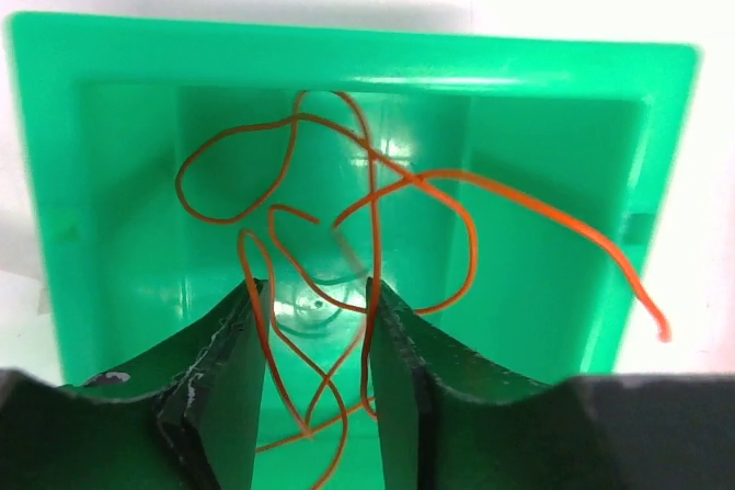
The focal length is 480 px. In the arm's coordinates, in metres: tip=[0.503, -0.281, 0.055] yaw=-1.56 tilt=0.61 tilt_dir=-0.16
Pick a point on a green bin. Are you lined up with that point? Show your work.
Green bin: at (549, 114)
Spot straight below the gripper: (310, 263)
Error right in the picture ≈ 0.057 m
Error up in the picture ≈ 0.054 m
Picture right, in the arm's axes = (cos(yaw), sin(yaw)) = (cos(-1.56), sin(-1.56)) = (0.011, -1.000)
Picture up, in the arm's axes = (-sin(yaw), cos(yaw)) = (1.000, 0.011)
Move = error right * picture right + error up * picture up = 0.057 * (0.011, -1.000) + 0.054 * (1.000, 0.011) = (0.055, -0.056) m
Target = tip + move = (0.503, -0.281) + (0.055, -0.056) = (0.558, -0.337) m
Distance to move = sqrt(0.055^2 + (-0.056)^2) = 0.078 m
Lined up (within 0.02 m)? 0.078 >= 0.02, so no
